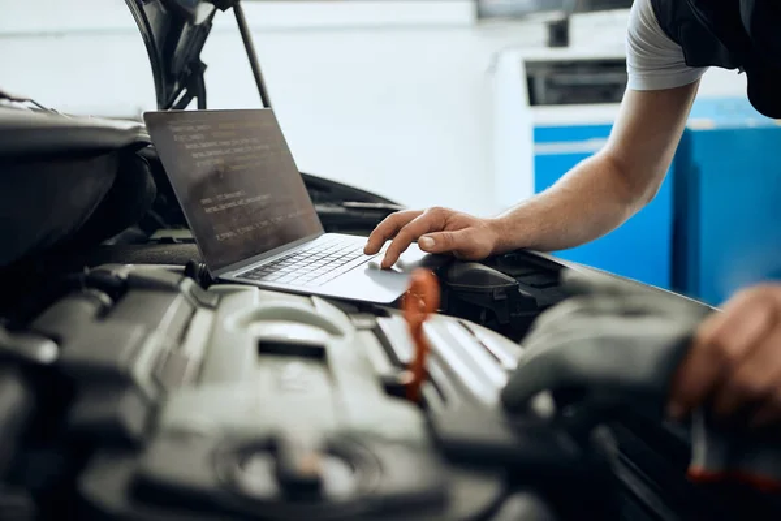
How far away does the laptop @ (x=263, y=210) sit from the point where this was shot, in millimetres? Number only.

1187

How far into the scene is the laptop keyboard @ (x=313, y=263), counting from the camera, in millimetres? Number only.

1127

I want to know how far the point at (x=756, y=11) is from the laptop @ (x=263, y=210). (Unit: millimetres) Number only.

588

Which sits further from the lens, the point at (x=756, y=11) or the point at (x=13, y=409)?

point at (x=756, y=11)

